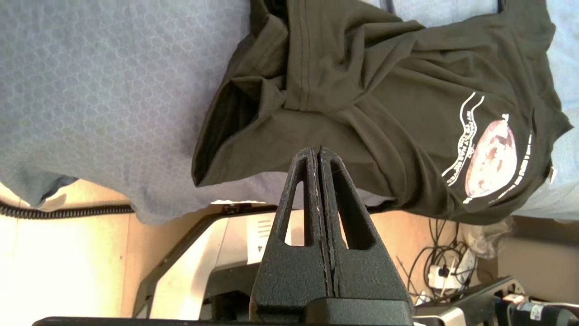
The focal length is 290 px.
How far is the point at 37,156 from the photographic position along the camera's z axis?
0.214 meters

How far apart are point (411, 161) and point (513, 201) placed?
0.318 metres

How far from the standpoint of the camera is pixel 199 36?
0.216m

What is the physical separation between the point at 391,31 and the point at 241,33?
147 millimetres

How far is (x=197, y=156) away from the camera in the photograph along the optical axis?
0.213 m

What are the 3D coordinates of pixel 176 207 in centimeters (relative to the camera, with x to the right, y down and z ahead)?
(-11.5, 4.1, 30.1)

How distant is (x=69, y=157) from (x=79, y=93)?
1.98 inches

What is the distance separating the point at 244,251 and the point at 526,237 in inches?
52.27

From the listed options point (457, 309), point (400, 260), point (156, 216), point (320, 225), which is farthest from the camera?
point (400, 260)

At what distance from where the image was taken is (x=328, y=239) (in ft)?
0.279

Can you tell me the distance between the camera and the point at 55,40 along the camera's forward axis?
19.0cm

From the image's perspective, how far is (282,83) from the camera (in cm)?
22.4

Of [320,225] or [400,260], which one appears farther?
[400,260]

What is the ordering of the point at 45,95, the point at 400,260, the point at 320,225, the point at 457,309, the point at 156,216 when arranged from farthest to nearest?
the point at 400,260 → the point at 457,309 → the point at 156,216 → the point at 45,95 → the point at 320,225

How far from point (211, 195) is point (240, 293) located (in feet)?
1.282

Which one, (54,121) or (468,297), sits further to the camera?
(468,297)

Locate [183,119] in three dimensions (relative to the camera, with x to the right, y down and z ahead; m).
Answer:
(-0.082, -0.037, 0.228)

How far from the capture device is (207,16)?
21.7cm

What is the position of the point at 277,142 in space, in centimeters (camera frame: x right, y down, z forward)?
(-1.0, -1.9, 23.5)

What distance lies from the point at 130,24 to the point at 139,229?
613mm

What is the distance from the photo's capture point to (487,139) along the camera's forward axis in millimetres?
416

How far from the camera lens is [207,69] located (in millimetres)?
224

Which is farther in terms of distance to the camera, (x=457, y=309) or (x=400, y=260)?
(x=400, y=260)
